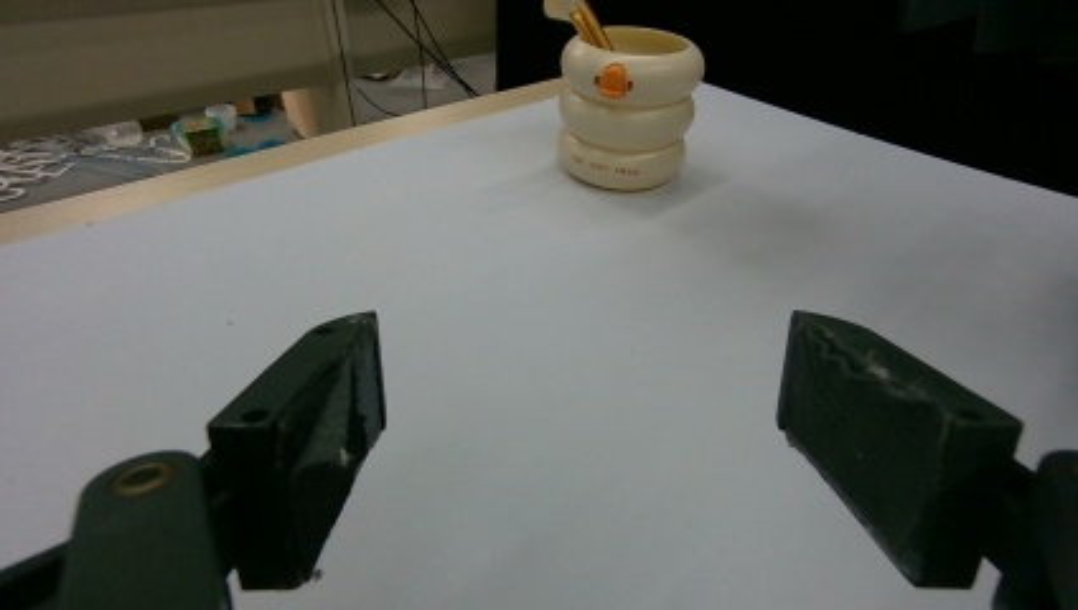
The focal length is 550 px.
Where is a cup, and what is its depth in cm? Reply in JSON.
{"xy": [626, 108], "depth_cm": 38.4}
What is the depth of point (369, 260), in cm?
35.0
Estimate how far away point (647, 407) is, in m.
0.264
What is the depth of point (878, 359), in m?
0.080
